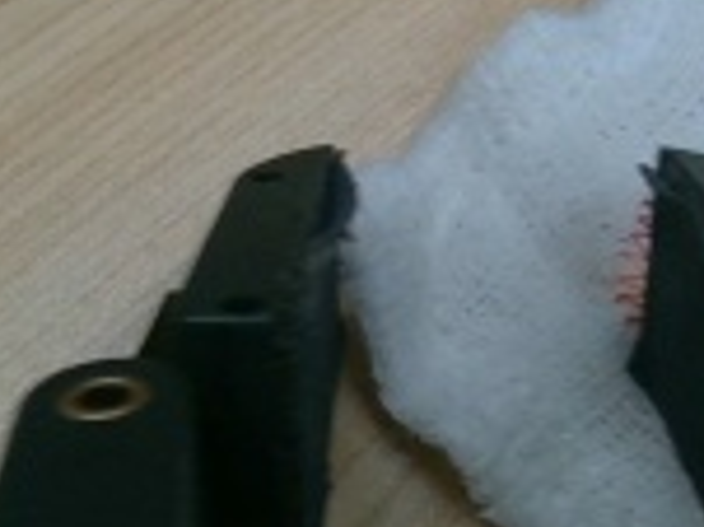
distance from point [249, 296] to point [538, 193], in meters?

0.041 m.

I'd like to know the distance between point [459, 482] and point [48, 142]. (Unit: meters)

0.064 m.

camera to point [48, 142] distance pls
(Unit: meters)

0.124 m.

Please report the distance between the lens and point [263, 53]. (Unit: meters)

0.129 m.

